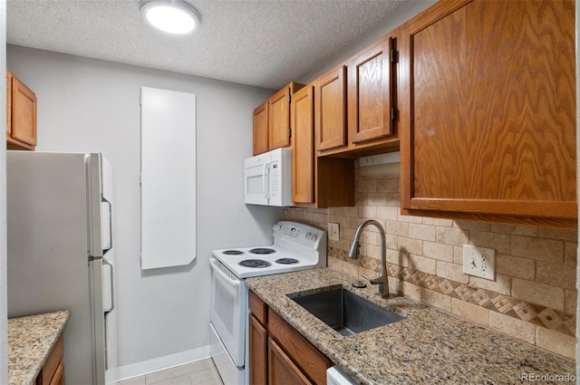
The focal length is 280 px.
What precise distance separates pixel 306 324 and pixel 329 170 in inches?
38.3

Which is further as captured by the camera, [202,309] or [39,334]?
[202,309]

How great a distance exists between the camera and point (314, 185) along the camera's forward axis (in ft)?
6.03

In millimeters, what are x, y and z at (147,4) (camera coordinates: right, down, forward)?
(-757, -999, 1492)

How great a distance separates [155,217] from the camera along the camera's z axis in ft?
7.53

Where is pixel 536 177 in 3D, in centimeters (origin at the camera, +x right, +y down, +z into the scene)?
(67, -4, 76)

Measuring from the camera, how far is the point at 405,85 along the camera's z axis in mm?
1139

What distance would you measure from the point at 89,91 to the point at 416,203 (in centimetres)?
240

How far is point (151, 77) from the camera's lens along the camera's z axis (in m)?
2.33

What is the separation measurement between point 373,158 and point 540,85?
1026 millimetres

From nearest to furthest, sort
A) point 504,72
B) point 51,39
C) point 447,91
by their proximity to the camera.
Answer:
point 504,72
point 447,91
point 51,39

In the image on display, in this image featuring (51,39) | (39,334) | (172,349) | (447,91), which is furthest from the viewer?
(172,349)

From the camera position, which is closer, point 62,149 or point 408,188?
point 408,188

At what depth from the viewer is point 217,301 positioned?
229 cm

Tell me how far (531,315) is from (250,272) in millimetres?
1405

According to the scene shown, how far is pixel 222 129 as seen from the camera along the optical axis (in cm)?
260

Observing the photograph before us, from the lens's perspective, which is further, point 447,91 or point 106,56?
point 106,56

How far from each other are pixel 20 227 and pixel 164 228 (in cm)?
100

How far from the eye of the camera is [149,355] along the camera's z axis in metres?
2.29

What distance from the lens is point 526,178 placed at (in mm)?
786

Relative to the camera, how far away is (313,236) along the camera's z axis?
225cm

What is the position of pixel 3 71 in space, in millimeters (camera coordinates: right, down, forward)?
(-513, -217, 504)

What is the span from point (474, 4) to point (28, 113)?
2518 millimetres
